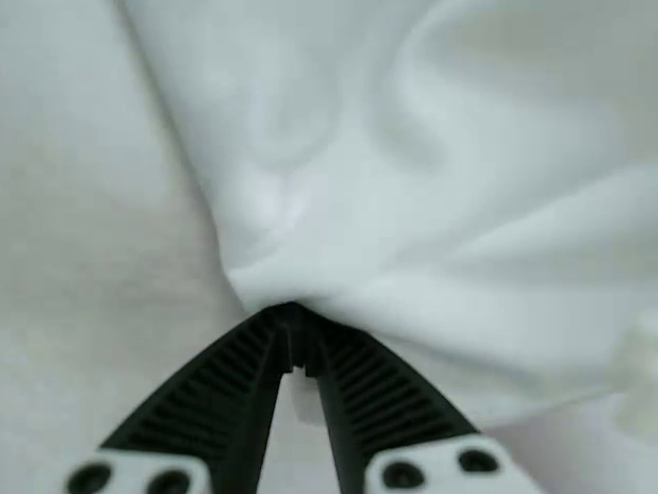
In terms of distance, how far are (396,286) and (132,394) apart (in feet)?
0.32

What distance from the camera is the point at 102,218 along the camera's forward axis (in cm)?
13.5

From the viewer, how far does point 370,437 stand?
0.08m

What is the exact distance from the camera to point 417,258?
0.429 ft

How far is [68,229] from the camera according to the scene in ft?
0.45

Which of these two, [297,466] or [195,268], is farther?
[297,466]

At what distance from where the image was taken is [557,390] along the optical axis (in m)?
0.14

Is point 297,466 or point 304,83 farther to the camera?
point 297,466

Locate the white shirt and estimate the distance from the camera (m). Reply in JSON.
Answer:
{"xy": [432, 194], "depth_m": 0.126}

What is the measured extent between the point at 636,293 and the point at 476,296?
49 mm

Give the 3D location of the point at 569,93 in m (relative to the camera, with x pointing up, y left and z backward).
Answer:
(0.040, -0.062, -0.123)

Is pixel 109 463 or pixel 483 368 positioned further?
pixel 483 368

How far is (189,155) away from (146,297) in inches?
1.90

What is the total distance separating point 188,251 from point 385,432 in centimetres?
8.2

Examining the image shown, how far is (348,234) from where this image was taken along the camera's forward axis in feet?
0.41

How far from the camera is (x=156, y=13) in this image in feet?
0.36

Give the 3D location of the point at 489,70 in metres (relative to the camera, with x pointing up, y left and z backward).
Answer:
(0.044, -0.040, -0.119)

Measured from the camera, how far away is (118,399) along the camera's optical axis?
159 millimetres
